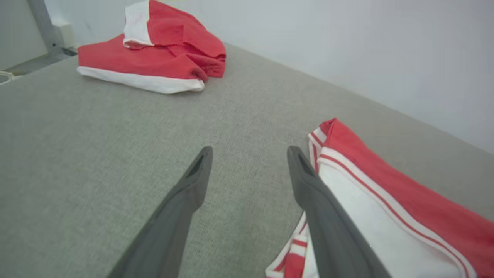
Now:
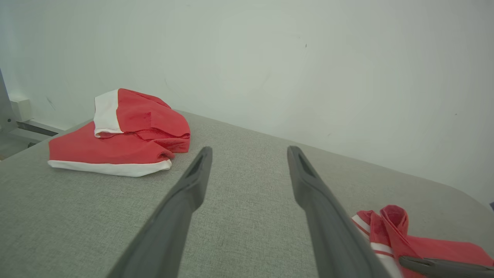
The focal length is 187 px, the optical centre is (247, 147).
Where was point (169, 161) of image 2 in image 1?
[201, 82]
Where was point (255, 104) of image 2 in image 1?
[303, 39]
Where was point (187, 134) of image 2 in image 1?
[223, 56]
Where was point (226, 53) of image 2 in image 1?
out of view
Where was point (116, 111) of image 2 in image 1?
[147, 23]
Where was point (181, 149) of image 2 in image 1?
[215, 72]
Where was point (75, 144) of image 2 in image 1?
[103, 52]
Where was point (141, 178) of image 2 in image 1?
[172, 96]
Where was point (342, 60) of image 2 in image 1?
out of view
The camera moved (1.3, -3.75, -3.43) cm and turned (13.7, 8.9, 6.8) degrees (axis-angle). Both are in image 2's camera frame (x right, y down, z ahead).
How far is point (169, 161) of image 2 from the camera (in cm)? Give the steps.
In image 1: (201, 82)
Lens distortion: small
With the camera's turn undone = (201, 82) rotated by (-13.7, -8.9, -6.8) degrees = (167, 135)
Parallax in y = 135 - 161 = -26 px
Pixels from centre = 135 - 147 = -12 px
Depth = (focal length * move down - pixels from centre * move ahead) / parallax = (187 * (-3.75) - (-12) * (-3.43)) / (-26) = (-701.25 - 41.16) / (-26) = -742.41 / (-26) = 28.6 cm
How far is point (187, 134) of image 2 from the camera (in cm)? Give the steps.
In image 1: (223, 56)
Lens distortion: small
With the camera's turn undone = (223, 56) rotated by (-13.7, -8.9, -6.8) degrees = (188, 109)
Parallax in y = 109 - 134 = -25 px
Pixels from centre = 109 - 147 = -38 px
Depth = (focal length * move down - pixels from centre * move ahead) / parallax = (187 * (-3.75) - (-38) * (-3.43)) / (-25) = (-701.25 - 130.34) / (-25) = -831.59 / (-25) = 33.3 cm
